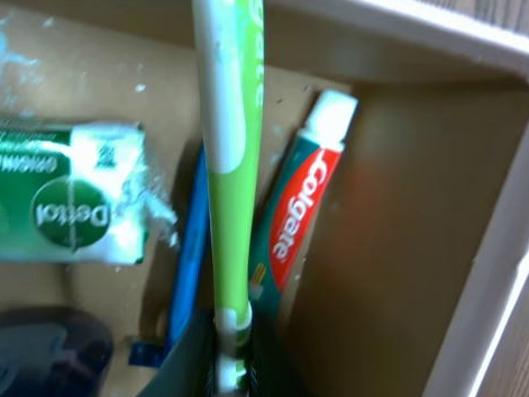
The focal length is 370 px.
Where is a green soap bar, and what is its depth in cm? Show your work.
Position in the image: (16, 190)
Opposite edges: (7, 260), (8, 119)
Size in the image = √((8 - 7)² + (260 - 119)²) = 141 px
True size ≈ 5.2 cm
Depth = focal length × true size / size in the image = 370 × 5.2 / 141 = 13.6 cm
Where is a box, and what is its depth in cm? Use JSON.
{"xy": [467, 138], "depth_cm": 10.4}
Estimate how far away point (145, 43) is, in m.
0.147
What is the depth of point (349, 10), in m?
0.067
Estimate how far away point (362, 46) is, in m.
0.092
